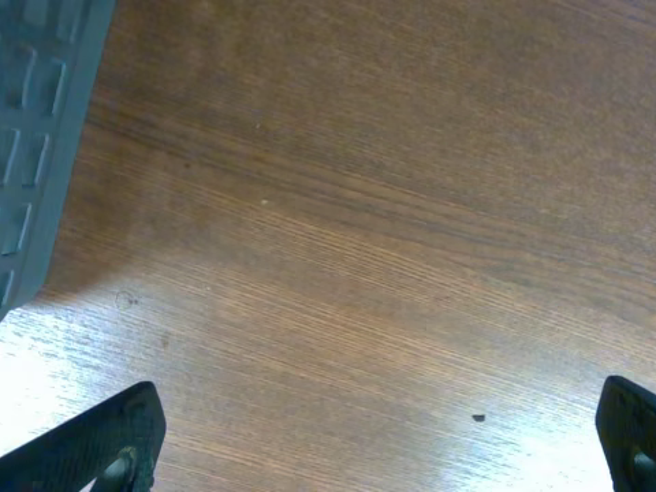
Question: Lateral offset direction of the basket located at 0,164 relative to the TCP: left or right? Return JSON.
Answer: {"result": "left"}

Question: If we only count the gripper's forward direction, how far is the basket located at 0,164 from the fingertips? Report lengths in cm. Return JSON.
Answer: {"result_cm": 12.7}

